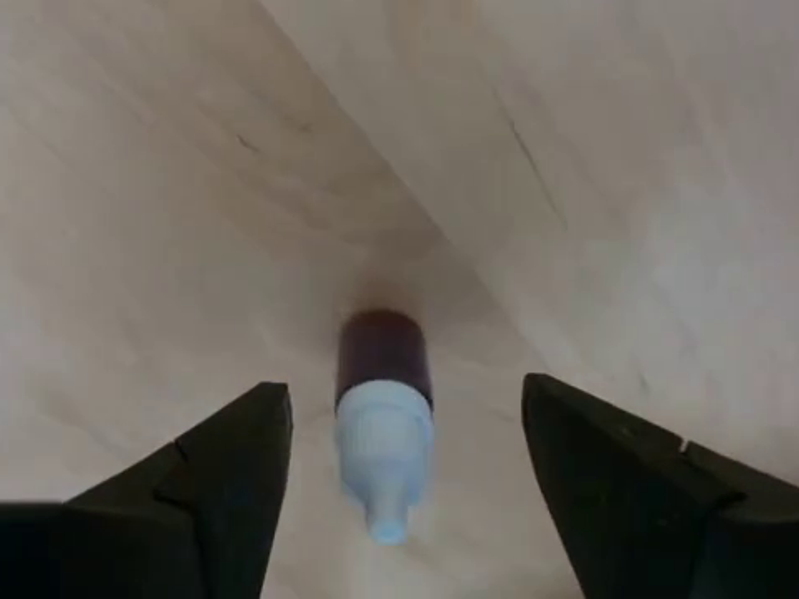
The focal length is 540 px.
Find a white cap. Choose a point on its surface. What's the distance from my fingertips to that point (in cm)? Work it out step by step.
Where the fingertips would meet: pixel (409, 393), depth ≈ 10.9 cm
White cap: pixel (382, 413), depth ≈ 9.5 cm
Ahead = object depth - fingertip depth = 9.5 - 10.9 = -1.4 cm
Right of the fingertips ≈ -0.6 cm
Down from the fingertips ≈ 0.1 cm
Distance = sqrt(ahead^2 + right^2 + down^2) = sqrt((-1.4)^2 + (-0.6)^2 + 0.1^2) = 1.5 cm
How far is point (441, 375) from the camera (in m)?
0.12
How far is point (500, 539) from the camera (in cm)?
15.0
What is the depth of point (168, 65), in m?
0.09
